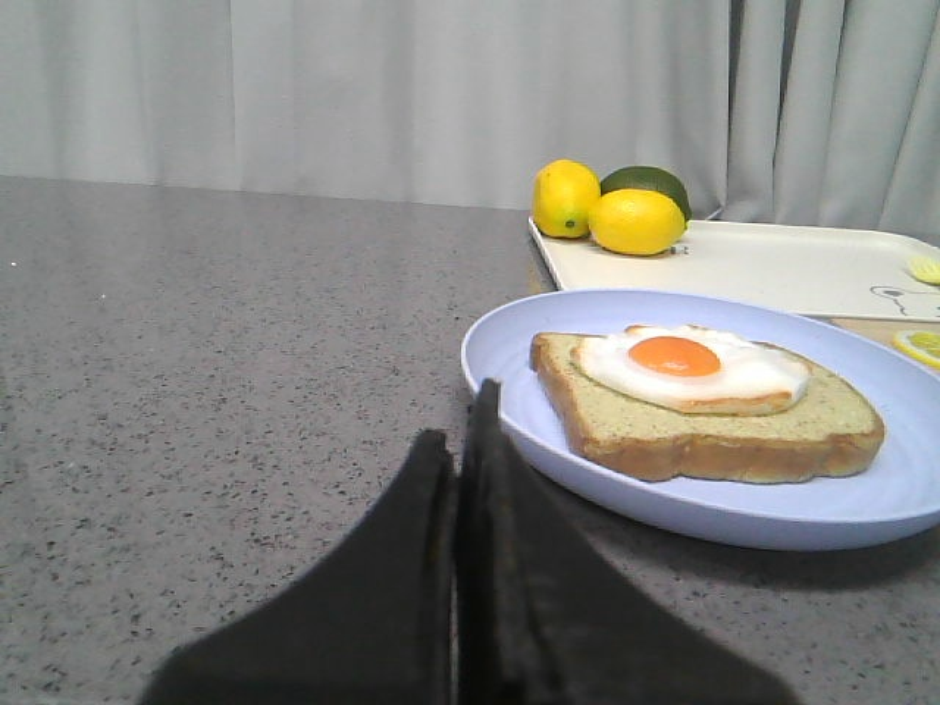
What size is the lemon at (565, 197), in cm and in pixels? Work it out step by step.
True size: about 7.3 cm
Edge pixels: (559, 237), (571, 160)
Size in the image = sqrt((571 - 559)^2 + (237 - 160)^2) = 78 px
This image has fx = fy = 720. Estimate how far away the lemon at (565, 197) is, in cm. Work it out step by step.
Depth = focal length * true size / size in the image = 720 * 7.3 / 78 = 67.4 cm
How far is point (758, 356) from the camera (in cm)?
33.7
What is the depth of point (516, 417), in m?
0.329
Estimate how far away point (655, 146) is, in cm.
76.8
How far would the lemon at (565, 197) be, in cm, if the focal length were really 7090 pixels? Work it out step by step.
Depth = focal length * true size / size in the image = 7090 * 7.3 / 78 = 663.6 cm
